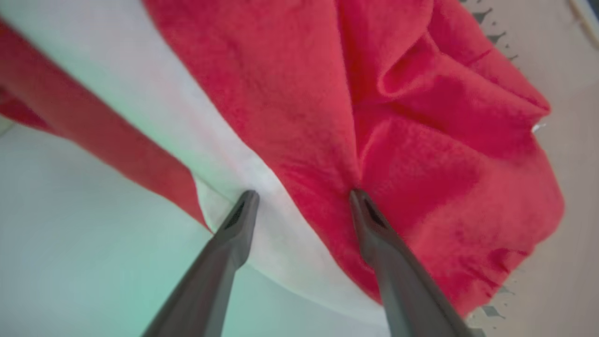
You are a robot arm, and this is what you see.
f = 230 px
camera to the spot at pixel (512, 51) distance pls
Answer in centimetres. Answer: around 9.7 centimetres
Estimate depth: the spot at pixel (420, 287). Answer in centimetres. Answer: around 6.2 centimetres
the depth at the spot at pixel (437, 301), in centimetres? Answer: around 5.8 centimetres
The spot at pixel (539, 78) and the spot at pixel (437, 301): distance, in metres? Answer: around 0.113 metres
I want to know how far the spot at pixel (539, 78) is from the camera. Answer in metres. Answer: around 0.097 metres
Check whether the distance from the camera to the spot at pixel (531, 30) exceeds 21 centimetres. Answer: no
